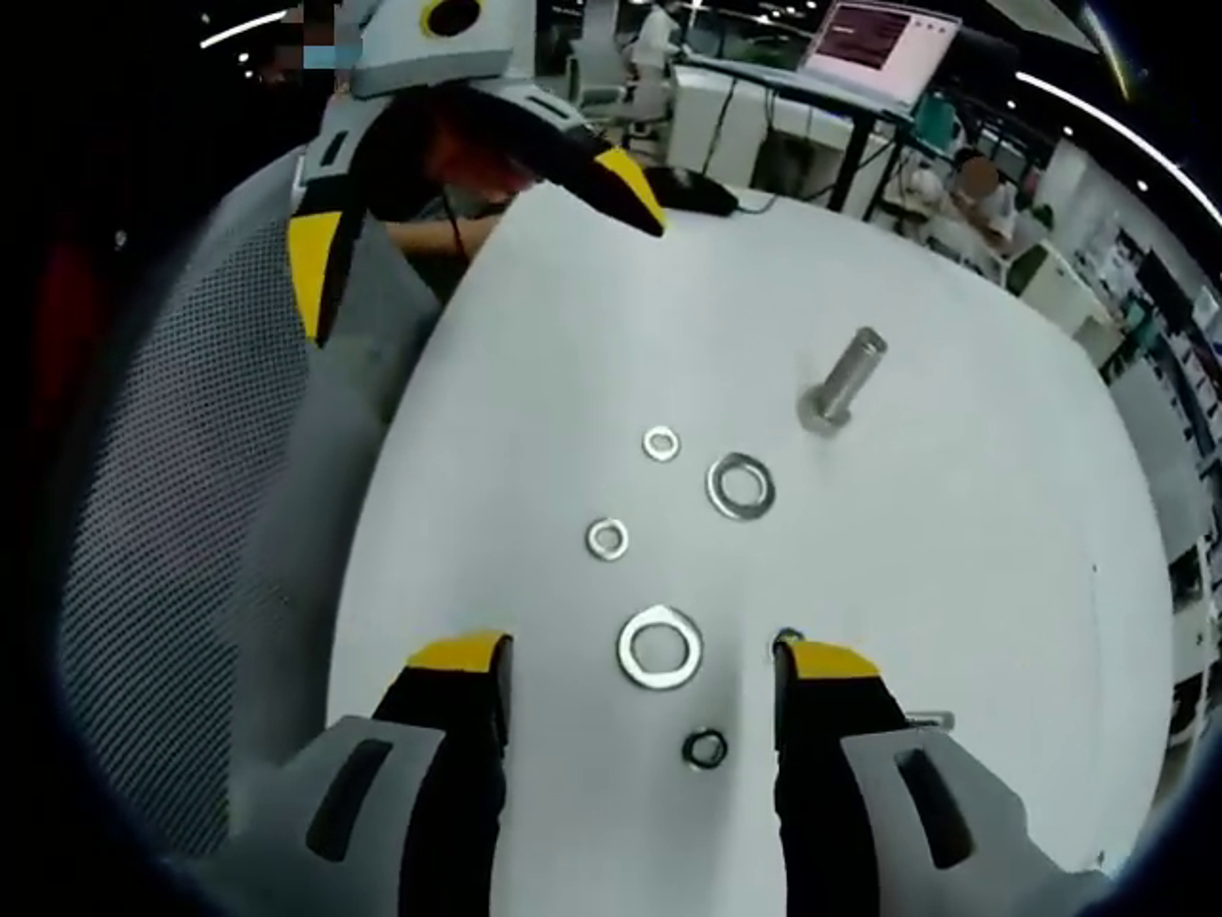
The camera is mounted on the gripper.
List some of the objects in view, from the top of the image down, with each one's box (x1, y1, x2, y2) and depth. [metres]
1. silver metal bolt: [798, 327, 888, 432]; 0.203 m
2. silver metal washer: [642, 426, 680, 462]; 0.205 m
3. silver metal washer: [706, 453, 775, 522]; 0.190 m
4. silver metal washer: [586, 518, 628, 562]; 0.176 m
5. silver metal washer: [617, 604, 703, 690]; 0.162 m
6. silver metal washer: [682, 728, 727, 772]; 0.134 m

